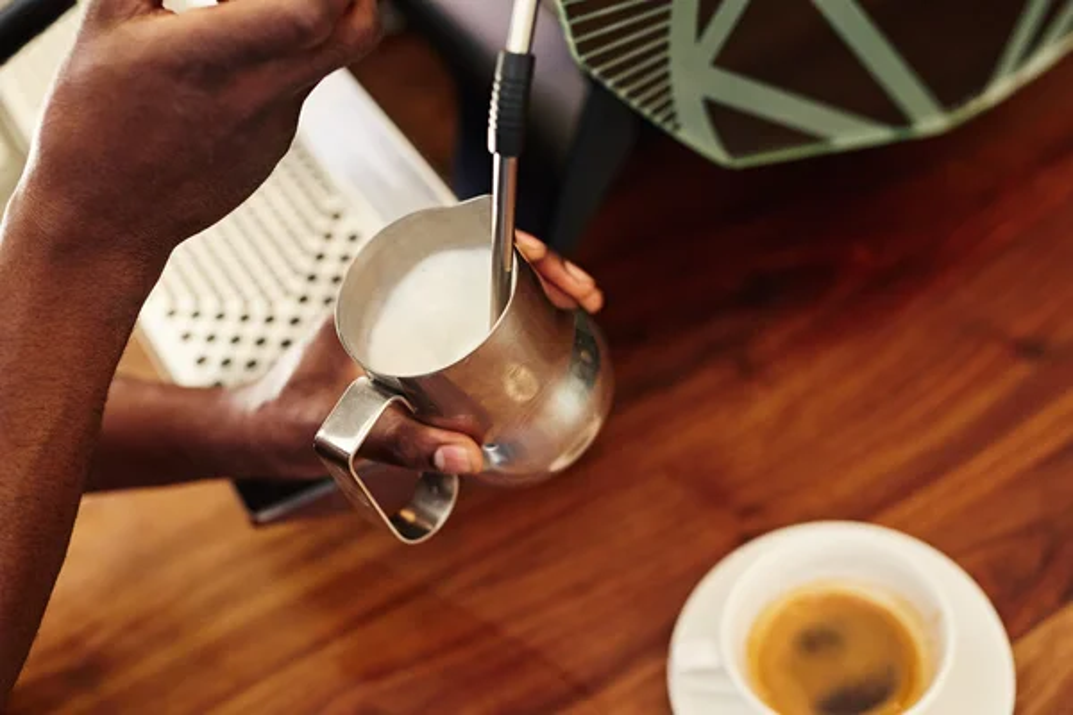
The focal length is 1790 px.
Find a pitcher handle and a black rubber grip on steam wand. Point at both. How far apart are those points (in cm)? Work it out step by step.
Pitcher handle: pixel (362, 492), depth ≈ 59.7 cm
Black rubber grip on steam wand: pixel (510, 104), depth ≈ 55.9 cm
Offset across the image ≈ 13.4 cm
Depth offset = 59.7 - 55.9 = 3.8 cm
Distance = sqrt(offset across the image^2 + depth offset^2) = sqrt(13.4^2 + 3.8^2) = 13.9 cm
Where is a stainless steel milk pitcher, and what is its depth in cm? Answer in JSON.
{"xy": [469, 394], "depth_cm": 58.8}
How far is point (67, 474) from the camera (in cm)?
59.8
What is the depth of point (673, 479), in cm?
73.5
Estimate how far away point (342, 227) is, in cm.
80.7
